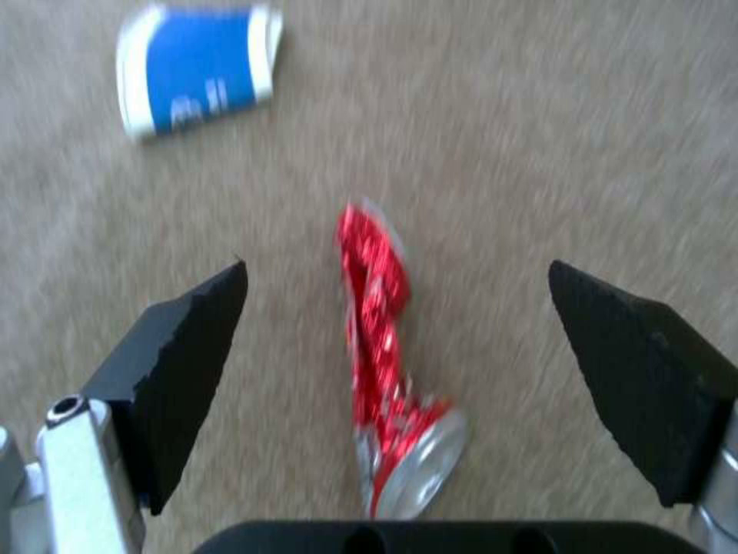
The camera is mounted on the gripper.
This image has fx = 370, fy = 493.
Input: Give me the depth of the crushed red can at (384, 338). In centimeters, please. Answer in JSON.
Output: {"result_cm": 16.0}
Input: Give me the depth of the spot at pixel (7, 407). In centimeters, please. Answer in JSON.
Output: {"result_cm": 20.6}
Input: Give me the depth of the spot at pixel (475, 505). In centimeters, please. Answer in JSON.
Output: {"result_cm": 16.8}
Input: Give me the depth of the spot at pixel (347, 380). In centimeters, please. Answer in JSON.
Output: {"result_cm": 19.2}
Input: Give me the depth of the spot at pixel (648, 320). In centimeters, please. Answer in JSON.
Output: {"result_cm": 8.6}
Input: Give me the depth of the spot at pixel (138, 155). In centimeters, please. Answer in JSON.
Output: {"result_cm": 26.0}
